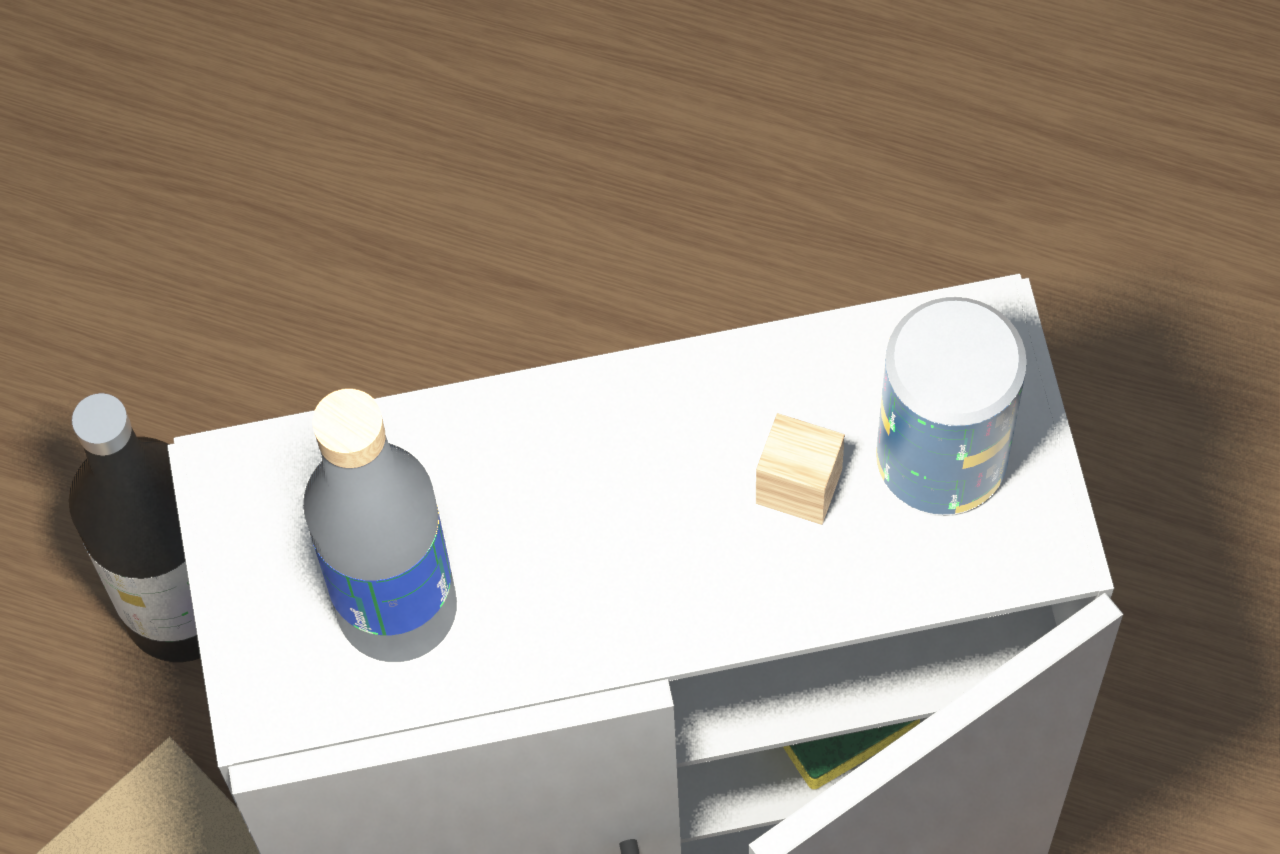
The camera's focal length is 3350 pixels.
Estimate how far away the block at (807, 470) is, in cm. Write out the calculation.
Actual span ≈ 3.9 cm
Edge pixels: (761, 456), (837, 480)
Span in the image = √((837 - 761)² + (480 - 456)²) = 80 px
Distance from the camera = focal length × actual span / span in the image = 3350 × 3.9 / 80 = 163.3 cm
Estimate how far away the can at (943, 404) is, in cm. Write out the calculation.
Actual span ≈ 6.4 cm
Edge pixels: (881, 398), (1017, 413)
Span in the image = √((1017 - 881)² + (413 - 398)²) = 137 px
Distance from the camera = focal length × actual span / span in the image = 3350 × 6.4 / 137 = 156.5 cm
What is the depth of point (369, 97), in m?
2.26
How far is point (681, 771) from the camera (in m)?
1.92
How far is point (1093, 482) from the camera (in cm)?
214.0
